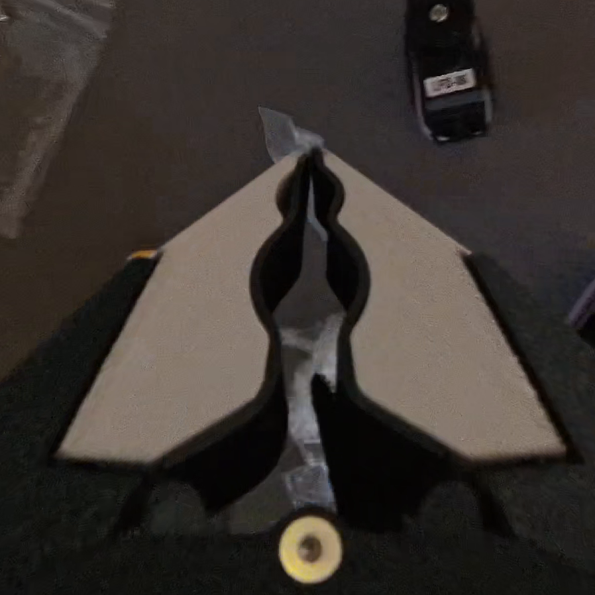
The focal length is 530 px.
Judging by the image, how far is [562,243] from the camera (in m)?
0.193

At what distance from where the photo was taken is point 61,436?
2.79 inches

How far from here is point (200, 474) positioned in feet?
0.236

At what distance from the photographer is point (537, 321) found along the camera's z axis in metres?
0.083

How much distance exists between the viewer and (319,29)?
0.208 meters

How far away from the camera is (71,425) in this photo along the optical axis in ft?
0.236

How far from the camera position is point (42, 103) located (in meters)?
0.254

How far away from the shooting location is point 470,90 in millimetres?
159
